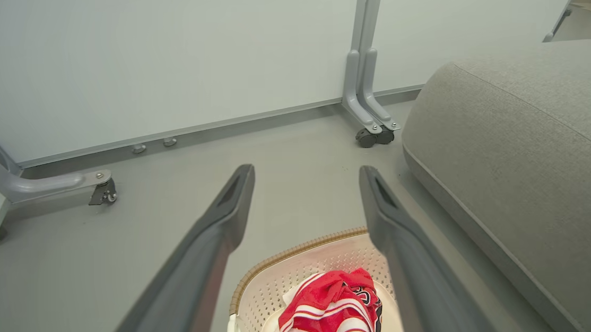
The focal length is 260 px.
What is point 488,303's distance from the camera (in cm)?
48.5

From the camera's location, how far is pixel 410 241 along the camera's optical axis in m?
0.073

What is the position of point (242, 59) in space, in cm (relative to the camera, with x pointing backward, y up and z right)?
(-68.4, 28.3, -13.9)

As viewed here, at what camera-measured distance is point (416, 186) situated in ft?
2.298

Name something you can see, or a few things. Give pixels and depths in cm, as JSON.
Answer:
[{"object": "basket", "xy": [269, 286], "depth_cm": 40.7}, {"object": "clothing", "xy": [333, 318], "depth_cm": 37.0}, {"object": "seat", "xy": [532, 153], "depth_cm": 37.0}]

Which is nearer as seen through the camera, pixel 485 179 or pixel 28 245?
pixel 485 179

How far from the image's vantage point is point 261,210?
63.9 cm

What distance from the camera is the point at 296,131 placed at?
2.865 ft

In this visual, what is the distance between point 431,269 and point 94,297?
640 millimetres

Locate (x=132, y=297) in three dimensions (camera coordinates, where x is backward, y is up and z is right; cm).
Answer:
(-49.3, -25.2, -31.0)

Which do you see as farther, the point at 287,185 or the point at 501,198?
the point at 287,185

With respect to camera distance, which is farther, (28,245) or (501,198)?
(28,245)

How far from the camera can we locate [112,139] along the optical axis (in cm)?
69.1

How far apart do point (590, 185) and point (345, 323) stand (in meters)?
0.367

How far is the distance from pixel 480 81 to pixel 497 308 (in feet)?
1.403

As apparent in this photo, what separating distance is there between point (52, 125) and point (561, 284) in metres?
1.044

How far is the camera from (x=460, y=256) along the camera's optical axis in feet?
1.816

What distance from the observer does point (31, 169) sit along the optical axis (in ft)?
2.192
